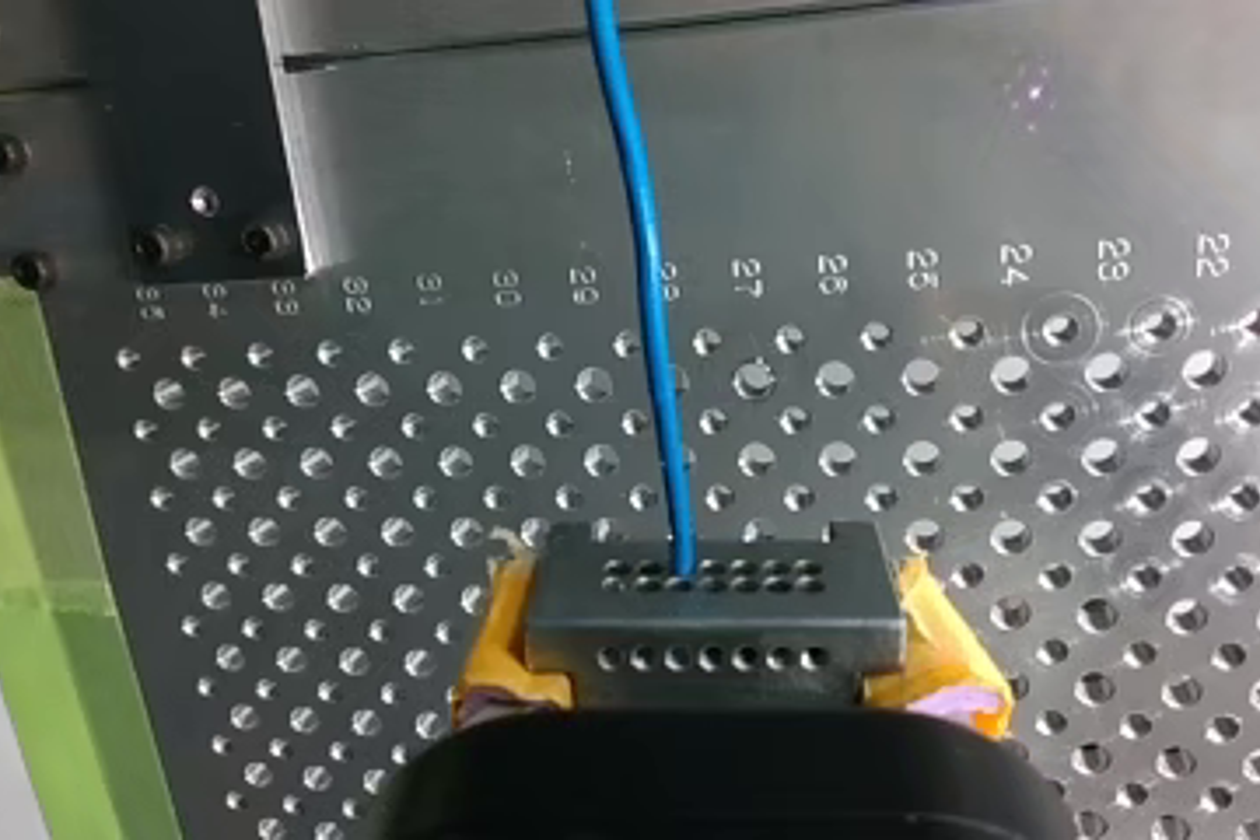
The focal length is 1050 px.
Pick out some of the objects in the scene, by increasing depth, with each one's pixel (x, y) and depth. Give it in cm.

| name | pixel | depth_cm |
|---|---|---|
| black metal bracket | [190, 113] | 25.8 |
| black screw | [271, 239] | 25.8 |
| black screw | [155, 246] | 26.8 |
| black screw | [33, 271] | 28.2 |

